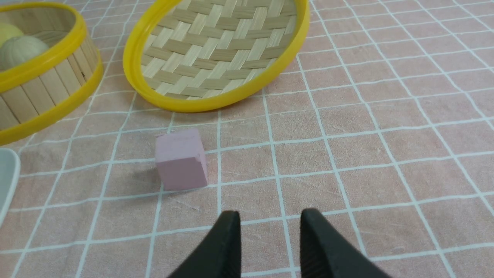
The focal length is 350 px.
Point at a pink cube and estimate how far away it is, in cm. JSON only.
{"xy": [179, 155], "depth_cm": 26.8}
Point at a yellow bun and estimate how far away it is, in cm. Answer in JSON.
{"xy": [9, 31], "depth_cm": 45.3}
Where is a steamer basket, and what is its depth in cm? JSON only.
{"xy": [211, 47], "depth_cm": 42.7}
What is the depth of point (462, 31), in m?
0.43
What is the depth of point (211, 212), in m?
0.27
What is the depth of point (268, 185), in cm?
28.4
